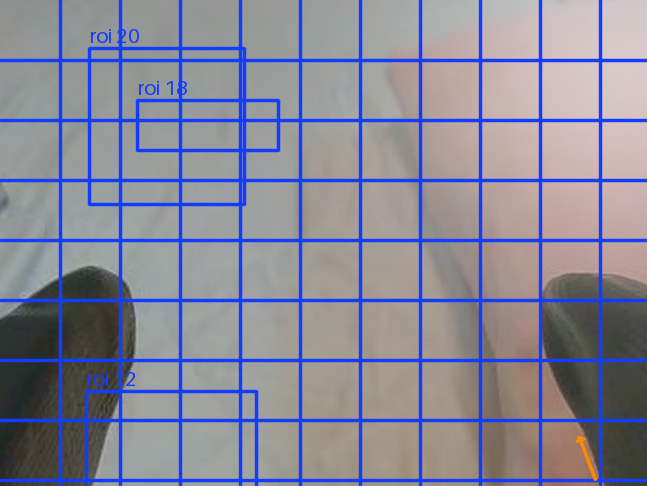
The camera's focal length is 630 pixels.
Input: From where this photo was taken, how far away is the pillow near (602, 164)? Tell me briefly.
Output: It's roughly 25.9 cm from the lens.
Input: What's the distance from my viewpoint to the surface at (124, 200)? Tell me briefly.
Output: Roughly 43.9 cm.
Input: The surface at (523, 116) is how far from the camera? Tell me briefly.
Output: I'd estimate 30.8 cm.
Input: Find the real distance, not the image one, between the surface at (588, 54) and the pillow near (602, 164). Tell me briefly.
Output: Straight line: 9.4 cm.
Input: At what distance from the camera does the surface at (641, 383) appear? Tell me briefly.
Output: Roughly 7.8 cm.
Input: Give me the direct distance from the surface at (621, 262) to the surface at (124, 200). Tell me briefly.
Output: Close to 32.7 cm.
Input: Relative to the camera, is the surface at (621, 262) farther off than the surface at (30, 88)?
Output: no
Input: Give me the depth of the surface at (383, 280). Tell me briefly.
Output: I'd estimate 38.0 cm.
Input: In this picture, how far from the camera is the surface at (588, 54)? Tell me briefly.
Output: The surface at (588, 54) sits about 32.4 cm away.
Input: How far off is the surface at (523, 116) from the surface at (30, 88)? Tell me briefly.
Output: 47.7 cm or so.
